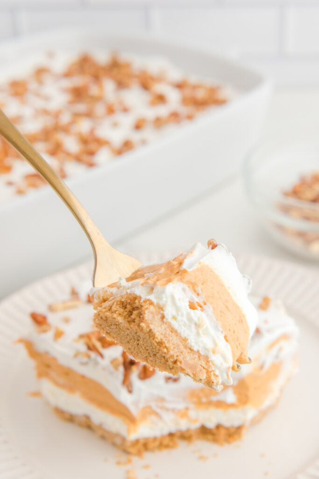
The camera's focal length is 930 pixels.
* **the surface at column 42, row 274 compared to the surface at column 97, row 405, nearer:** The surface at column 97, row 405.
* **the layered dessert located at column 152, row 391 range from camera:** 312 mm.
* **the surface at column 15, row 360 → the layered dessert located at column 152, row 391 length:** 68 mm.
* **the surface at column 36, row 253 distance to camera:** 381 mm.
